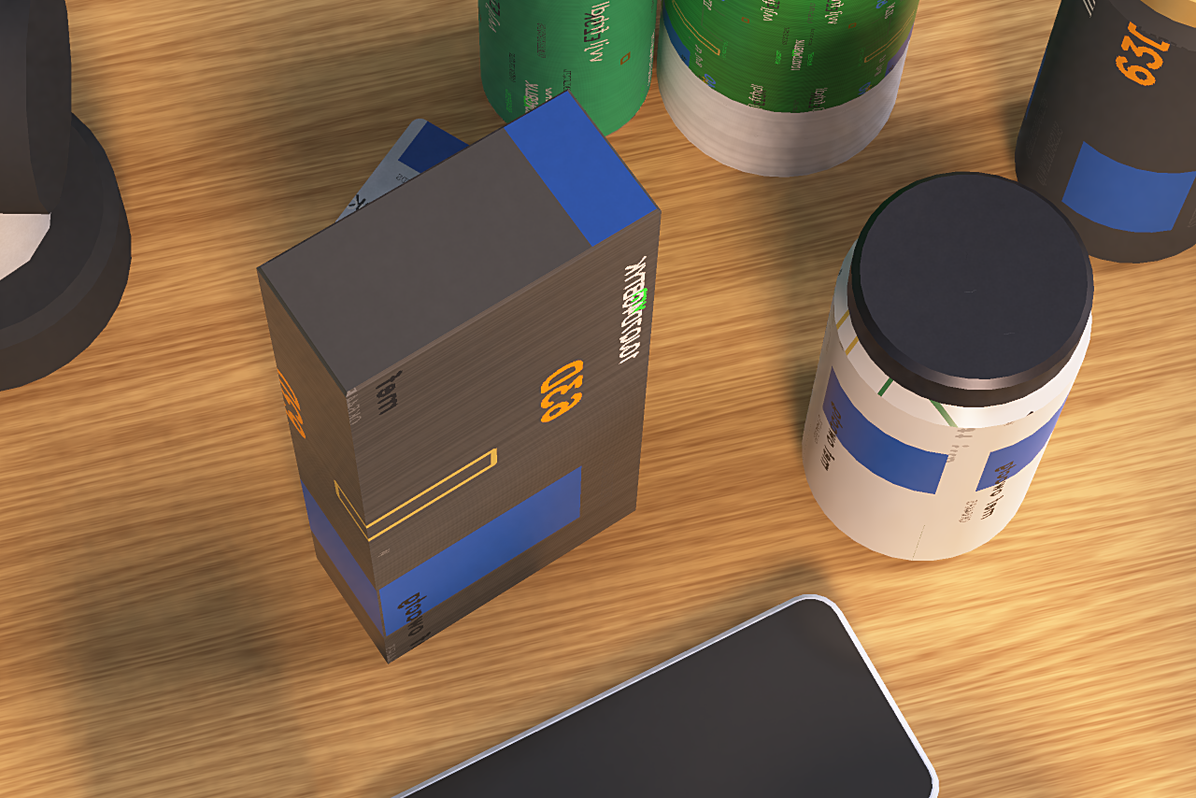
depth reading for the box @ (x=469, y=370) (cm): 65.4
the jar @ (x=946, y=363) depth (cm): 70.2
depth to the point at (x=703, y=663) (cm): 79.1
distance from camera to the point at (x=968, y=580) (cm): 81.1
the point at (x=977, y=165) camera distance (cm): 86.5
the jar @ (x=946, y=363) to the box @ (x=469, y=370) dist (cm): 12.7
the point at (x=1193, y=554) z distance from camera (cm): 81.5
